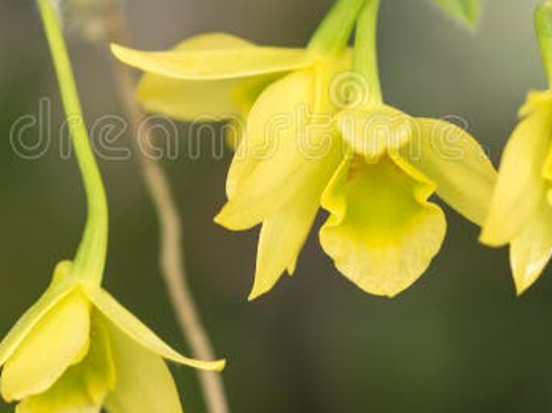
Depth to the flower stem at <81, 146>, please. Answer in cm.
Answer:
27.1 centimeters
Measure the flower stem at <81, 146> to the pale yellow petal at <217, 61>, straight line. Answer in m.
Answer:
0.023 meters
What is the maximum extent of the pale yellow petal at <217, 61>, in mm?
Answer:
28 millimeters
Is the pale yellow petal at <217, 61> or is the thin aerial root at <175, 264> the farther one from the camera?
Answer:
the thin aerial root
